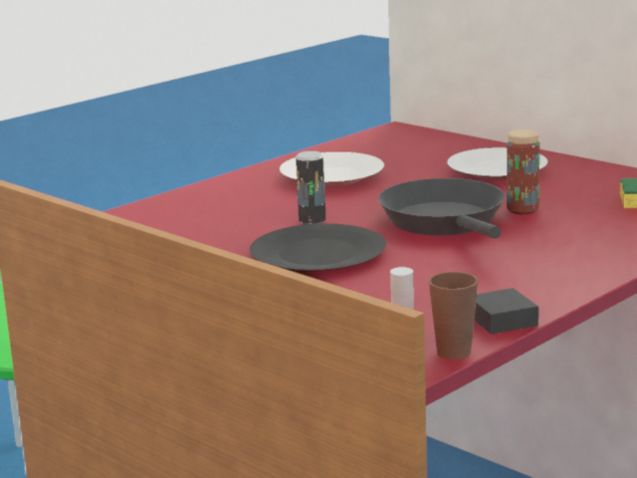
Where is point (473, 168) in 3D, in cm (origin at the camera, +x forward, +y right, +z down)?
(286.4, 32.9, -14.9)

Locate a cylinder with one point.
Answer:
(402, 287)

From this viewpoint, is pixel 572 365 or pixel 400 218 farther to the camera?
pixel 572 365

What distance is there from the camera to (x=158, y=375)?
2.285 meters

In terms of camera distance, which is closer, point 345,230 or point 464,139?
point 345,230

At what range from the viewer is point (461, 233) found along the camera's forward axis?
2484 mm

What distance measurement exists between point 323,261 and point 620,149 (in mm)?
827

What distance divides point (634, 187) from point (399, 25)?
84.0 cm

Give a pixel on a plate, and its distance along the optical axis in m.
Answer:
(340,167), 2.913 m

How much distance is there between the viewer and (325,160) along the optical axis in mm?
2936

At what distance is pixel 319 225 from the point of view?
2519mm

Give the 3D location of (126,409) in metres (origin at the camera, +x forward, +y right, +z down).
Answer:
(2.385, -0.339, 0.302)

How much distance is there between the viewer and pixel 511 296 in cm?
209.9

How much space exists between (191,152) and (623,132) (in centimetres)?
359.7

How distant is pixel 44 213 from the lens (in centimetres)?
240.6

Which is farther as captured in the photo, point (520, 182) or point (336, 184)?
point (336, 184)

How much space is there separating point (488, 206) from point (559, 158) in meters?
0.398

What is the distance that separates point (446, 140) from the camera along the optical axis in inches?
121.98

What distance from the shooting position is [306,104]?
7018 mm
